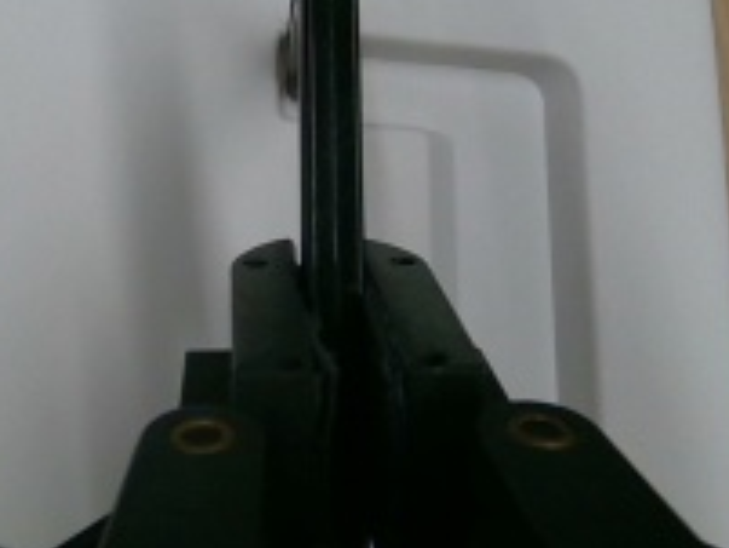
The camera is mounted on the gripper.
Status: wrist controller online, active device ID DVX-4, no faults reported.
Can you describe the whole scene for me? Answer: A pair of dark jaws with brass-coloured rings reaches up from the bottom of the view, with a shiny black bar standing between them. Behind them is a plain whitish surface with angular, rounded-corner outlines, and a sliver of tan shows at the upper right edge.
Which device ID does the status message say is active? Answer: DVX-4
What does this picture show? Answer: A dark gripper holds a thin black bar-like object in front of a pale surface with raised or recessed outlines.
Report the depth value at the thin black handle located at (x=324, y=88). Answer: Approximately 9.5 cm.
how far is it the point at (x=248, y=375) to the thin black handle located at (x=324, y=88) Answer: Straight line: 3.8 cm.
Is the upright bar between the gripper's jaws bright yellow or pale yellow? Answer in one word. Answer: Black
